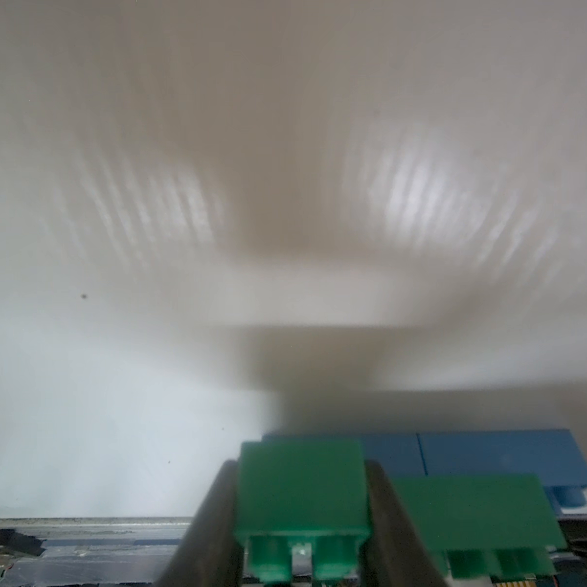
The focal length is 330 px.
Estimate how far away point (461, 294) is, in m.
0.072
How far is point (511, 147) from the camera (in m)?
0.048
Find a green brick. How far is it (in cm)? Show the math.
Position in the image: (301, 480)
Opposite edges: (236, 513), (367, 507)
Apparent span = √((367 - 236)² + (513 - 507)²) = 131 px
Actual span ≈ 2.8 cm
Depth = focal length × actual span / apparent span = 330 × 2.8 / 131 = 7.1 cm
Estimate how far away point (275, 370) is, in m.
0.094
